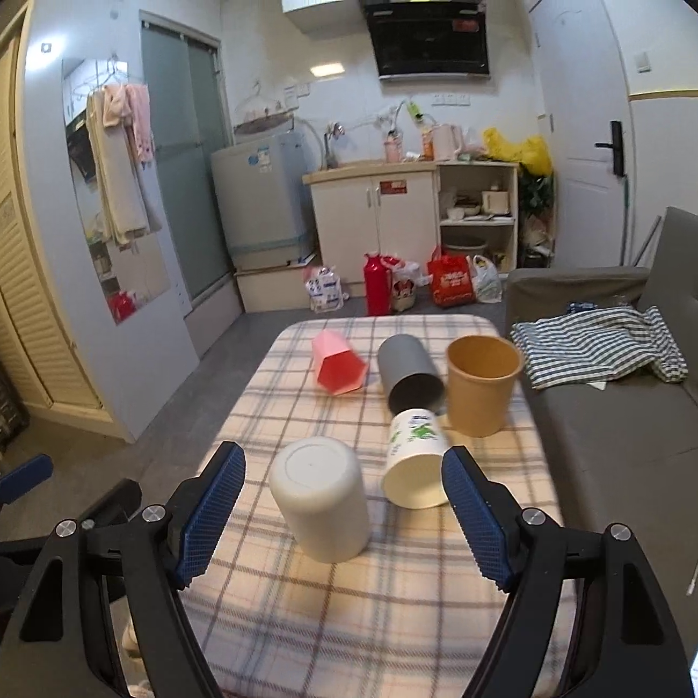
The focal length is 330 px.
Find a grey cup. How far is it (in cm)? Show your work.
Location: (409, 371)
Opposite edges: (382, 382), (437, 368)
Apparent size = √((437 - 382)² + (382 - 368)²) = 57 px
Real size ≈ 6.6 cm
Distance = focal length × real size / apparent size = 330 × 6.6 / 57 = 38.2 cm
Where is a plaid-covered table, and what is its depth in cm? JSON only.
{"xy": [345, 618], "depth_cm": 20.6}
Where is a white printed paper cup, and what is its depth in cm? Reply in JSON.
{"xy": [415, 462], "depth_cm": 26.3}
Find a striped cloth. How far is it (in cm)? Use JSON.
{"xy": [597, 339], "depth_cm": 71.7}
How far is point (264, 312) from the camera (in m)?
2.09
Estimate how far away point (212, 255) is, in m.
1.82
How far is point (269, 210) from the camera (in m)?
1.73
